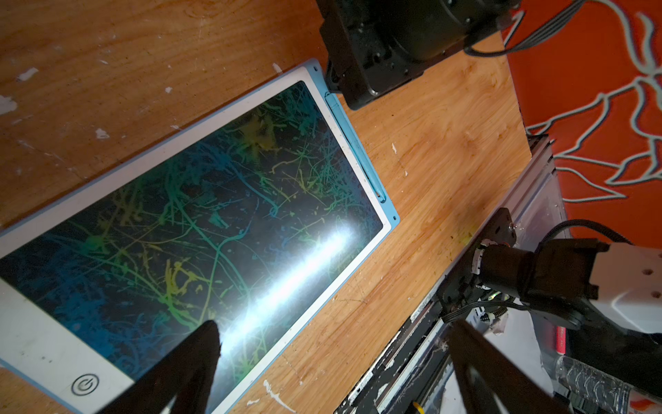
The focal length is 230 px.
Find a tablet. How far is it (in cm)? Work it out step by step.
Location: (231, 226)
Edges: (130, 160), (254, 382)
Span in the image = √((254 - 130)² + (382 - 160)²) = 254 px
Real span ≈ 19.4 cm
Distance = focal length × real span / span in the image = 230 × 19.4 / 254 = 17.6 cm
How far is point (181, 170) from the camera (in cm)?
17.3
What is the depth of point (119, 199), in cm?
15.7
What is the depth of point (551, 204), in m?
0.486
